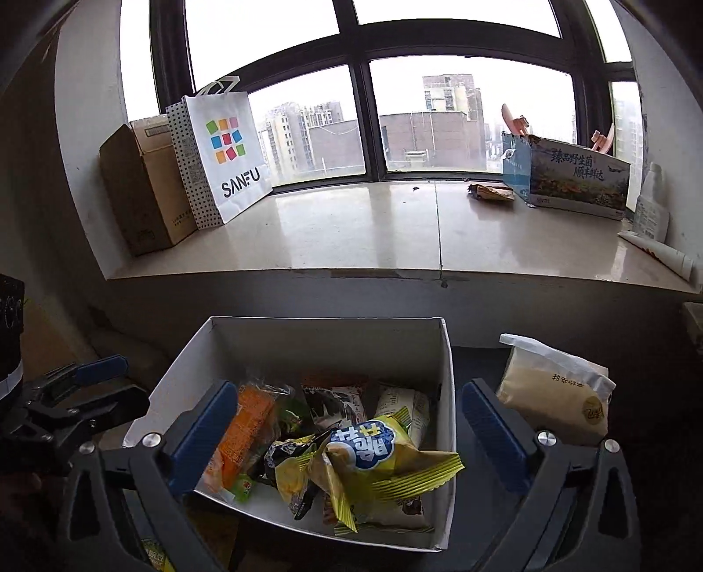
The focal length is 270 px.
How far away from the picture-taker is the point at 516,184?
1.704 ft

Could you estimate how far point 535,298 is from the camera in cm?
28.0

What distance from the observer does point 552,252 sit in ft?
0.991

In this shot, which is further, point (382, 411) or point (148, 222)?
point (148, 222)

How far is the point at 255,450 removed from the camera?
250mm

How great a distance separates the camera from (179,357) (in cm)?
26.7

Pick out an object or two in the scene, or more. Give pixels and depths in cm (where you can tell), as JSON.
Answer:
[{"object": "white box", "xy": [447, 373]}, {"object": "window sill", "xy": [352, 238]}, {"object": "yellow chip bag", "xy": [378, 466], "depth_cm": 13.9}]

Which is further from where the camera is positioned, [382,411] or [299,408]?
[299,408]

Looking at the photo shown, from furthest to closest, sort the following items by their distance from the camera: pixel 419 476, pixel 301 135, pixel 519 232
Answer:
pixel 301 135
pixel 519 232
pixel 419 476

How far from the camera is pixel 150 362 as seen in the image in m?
0.644

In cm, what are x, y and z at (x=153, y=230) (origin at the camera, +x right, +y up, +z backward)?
(-54.4, 20.7, -59.9)

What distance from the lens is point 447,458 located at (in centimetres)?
13.3

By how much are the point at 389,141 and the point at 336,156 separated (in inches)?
7.09

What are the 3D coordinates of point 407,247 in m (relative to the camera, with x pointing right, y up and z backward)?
(0.086, 0.080, -0.367)

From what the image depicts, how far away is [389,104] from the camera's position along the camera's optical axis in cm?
63.7

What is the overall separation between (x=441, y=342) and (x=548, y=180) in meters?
0.479

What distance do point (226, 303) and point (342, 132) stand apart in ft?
2.117

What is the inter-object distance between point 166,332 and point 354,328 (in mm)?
591
